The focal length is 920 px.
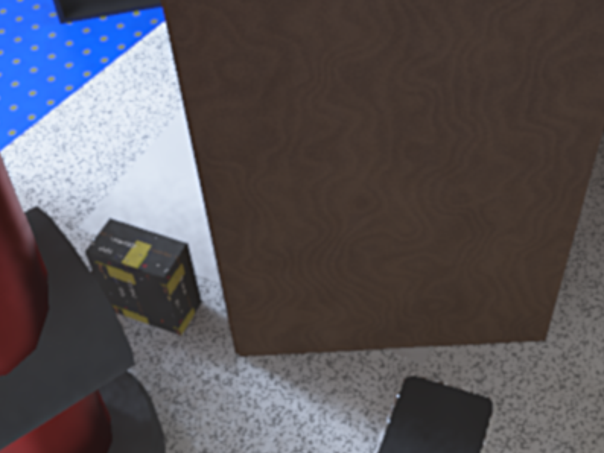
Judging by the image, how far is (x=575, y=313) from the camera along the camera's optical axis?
2.273 ft

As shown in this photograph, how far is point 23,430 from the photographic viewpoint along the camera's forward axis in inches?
19.69

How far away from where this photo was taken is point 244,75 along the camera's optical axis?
1.573 ft

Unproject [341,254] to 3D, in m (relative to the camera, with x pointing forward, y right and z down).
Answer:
(0.595, 0.026, 0.018)

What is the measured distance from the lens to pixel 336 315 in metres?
0.65

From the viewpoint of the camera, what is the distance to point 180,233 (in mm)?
767

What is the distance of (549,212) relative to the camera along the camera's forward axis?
0.57 m

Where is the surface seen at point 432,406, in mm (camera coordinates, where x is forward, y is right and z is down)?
(640, 92, 127)

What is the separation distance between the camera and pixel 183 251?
2.168 ft

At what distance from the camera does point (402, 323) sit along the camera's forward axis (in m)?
0.66

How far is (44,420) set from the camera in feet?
1.67
